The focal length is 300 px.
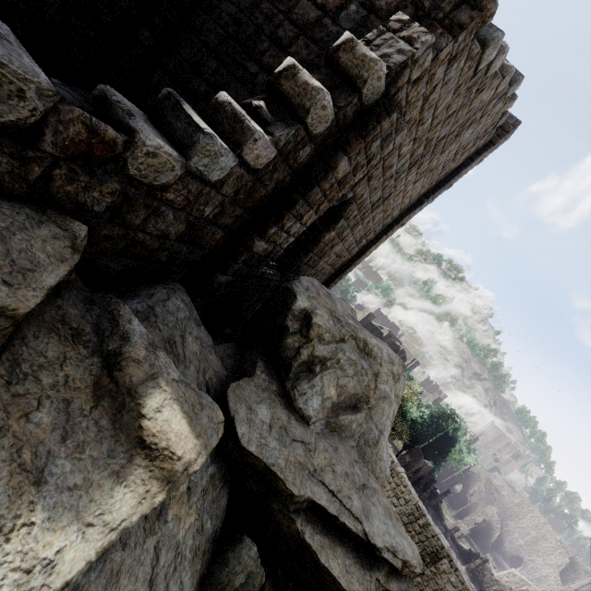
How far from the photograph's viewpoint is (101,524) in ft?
6.06

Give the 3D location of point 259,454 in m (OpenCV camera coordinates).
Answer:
(-0.49, 2.22, 4.11)

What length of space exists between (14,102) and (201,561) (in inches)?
177

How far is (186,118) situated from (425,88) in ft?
15.3

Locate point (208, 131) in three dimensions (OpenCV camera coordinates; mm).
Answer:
(-929, -1744, 3145)

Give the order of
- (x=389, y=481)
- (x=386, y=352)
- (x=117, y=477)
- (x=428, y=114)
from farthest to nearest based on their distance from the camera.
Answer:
1. (x=389, y=481)
2. (x=386, y=352)
3. (x=428, y=114)
4. (x=117, y=477)

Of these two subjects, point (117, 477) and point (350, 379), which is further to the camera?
point (350, 379)

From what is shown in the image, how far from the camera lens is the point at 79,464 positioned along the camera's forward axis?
1.92 m

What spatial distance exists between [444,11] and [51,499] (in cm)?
761

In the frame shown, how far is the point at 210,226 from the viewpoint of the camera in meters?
4.51

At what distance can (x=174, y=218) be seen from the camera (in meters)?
3.83

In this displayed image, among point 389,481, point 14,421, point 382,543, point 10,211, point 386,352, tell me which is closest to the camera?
point 14,421

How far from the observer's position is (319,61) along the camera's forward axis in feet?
17.7

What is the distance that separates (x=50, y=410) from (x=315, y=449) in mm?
4334

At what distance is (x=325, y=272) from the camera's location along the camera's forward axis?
1303 centimetres

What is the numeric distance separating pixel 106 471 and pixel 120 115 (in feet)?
9.74

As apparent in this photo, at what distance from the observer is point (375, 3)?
5.14 m

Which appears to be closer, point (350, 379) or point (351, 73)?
point (351, 73)

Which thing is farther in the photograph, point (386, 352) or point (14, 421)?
point (386, 352)

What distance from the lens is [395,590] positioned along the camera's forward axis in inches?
212

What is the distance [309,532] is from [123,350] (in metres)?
3.99

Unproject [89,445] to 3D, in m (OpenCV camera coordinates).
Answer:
(-1.42, 1.03, 2.03)

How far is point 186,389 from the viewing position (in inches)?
112
